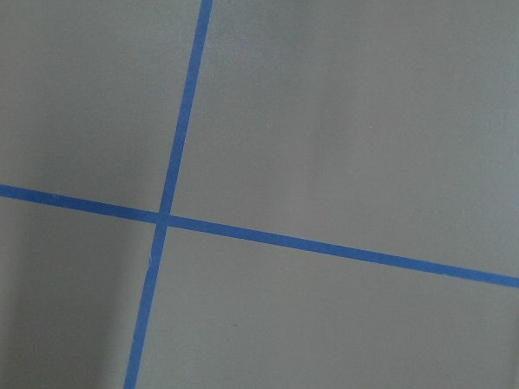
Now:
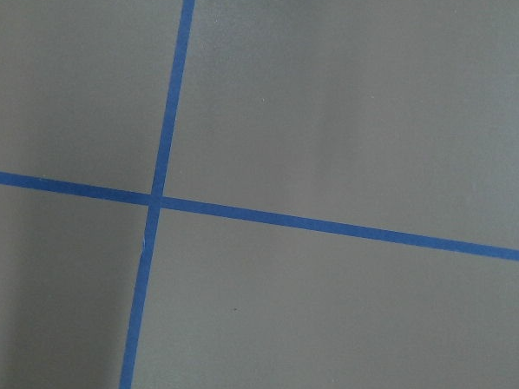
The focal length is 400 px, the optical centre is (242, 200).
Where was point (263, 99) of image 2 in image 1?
[268, 126]
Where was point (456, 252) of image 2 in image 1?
[445, 275]
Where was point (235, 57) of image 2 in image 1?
[243, 85]
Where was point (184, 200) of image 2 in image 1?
[190, 219]
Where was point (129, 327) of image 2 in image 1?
[133, 340]
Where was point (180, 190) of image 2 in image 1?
[186, 210]
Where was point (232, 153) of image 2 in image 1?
[237, 176]
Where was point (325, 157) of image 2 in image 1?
[324, 182]
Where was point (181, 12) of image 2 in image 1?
[193, 41]
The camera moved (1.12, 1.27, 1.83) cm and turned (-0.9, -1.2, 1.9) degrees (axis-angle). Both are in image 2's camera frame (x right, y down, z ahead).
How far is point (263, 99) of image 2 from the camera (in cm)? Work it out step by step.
In image 1: (268, 126)
Lens distortion: small
With the camera's turn undone = (268, 126) rotated by (0.9, 1.2, -1.9) degrees = (274, 118)
Disparity in y = 118 - 99 = 19 px
Pixels from centre = 118 - 200 = -82 px
Depth = (focal length * move down - pixels from centre * move ahead) / disparity = (400 * 1.27 - (-82) * 1.83) / 19 = (508 - (-150.06)) / 19 = 658.06 / 19 = 34.6 cm
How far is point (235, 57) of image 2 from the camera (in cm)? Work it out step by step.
In image 1: (243, 85)
Lens distortion: small
With the camera's turn undone = (243, 85) rotated by (0.9, 1.2, -1.9) degrees = (247, 78)
Disparity in y = 78 - 57 = 21 px
Pixels from centre = 78 - 200 = -122 px
Depth = (focal length * move down - pixels from centre * move ahead) / disparity = (400 * 1.27 - (-122) * 1.83) / 21 = (508 - (-223.26)) / 21 = 731.26 / 21 = 34.8 cm
